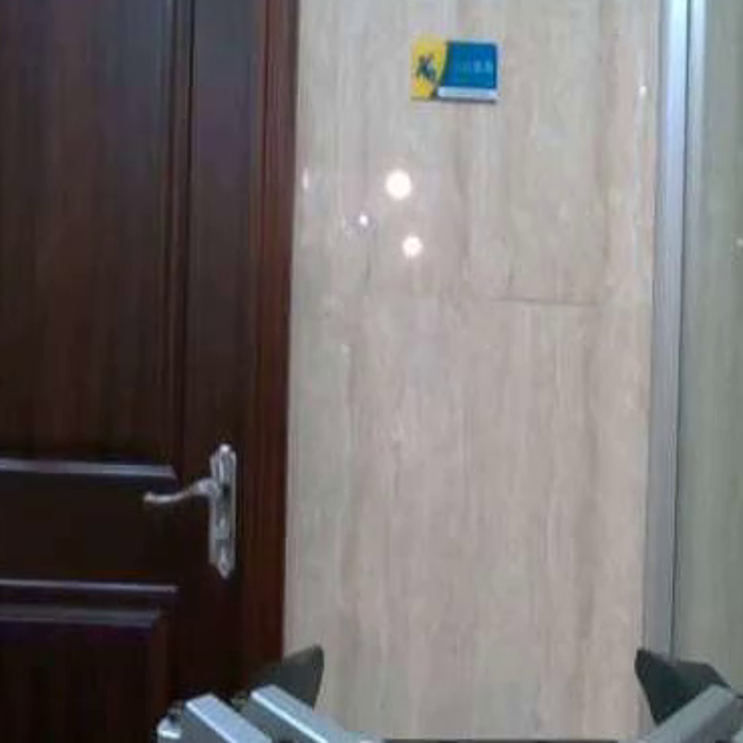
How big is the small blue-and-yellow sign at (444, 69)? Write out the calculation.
True size ≈ 11.9 cm
Edge pixels: (413, 68), (497, 71)
Size in pixels = √((497 - 413)² + (71 - 68)²) = 84 px
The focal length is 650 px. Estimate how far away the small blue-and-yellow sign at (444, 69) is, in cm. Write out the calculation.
Distance from the camera = focal length × true size / size in pixels = 650 × 11.9 / 84 = 92.1 cm
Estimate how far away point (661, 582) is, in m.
0.88
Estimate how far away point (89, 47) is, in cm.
98.3
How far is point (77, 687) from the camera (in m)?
0.99
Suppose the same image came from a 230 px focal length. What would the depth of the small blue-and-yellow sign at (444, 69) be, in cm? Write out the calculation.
Distance from the camera = focal length × true size / size in pixels = 230 × 11.9 / 84 = 32.6 cm
